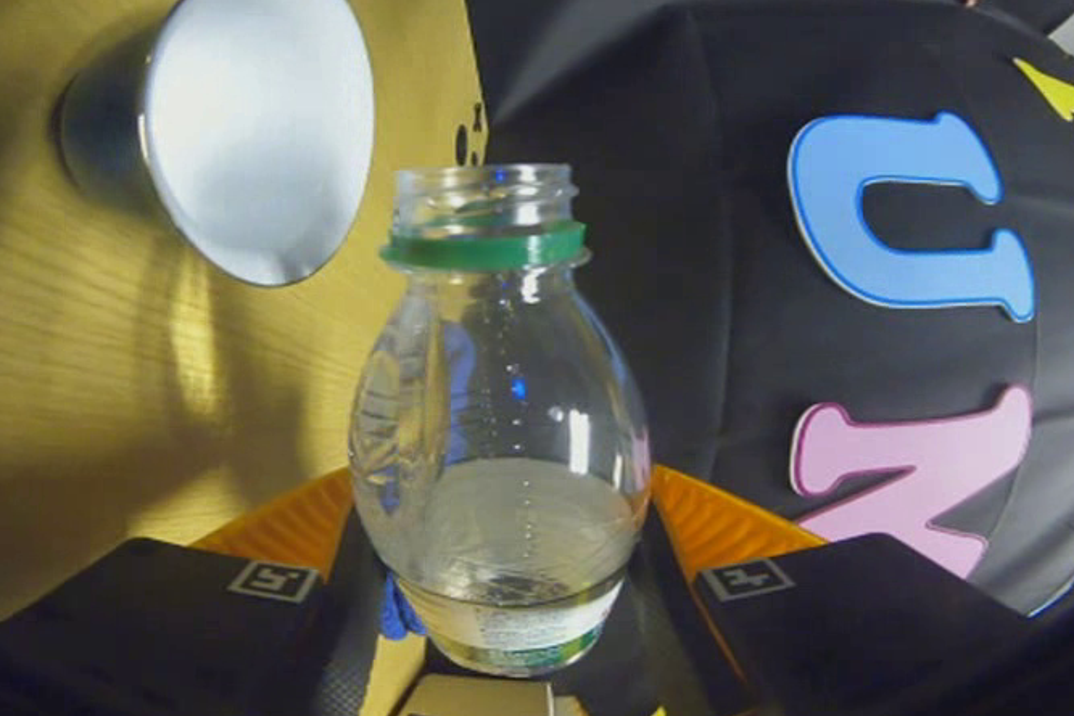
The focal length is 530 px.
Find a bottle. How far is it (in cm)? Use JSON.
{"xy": [498, 448], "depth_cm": 9.0}
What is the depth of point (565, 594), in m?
0.094
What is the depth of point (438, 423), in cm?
9.1
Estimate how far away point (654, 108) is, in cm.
61.0
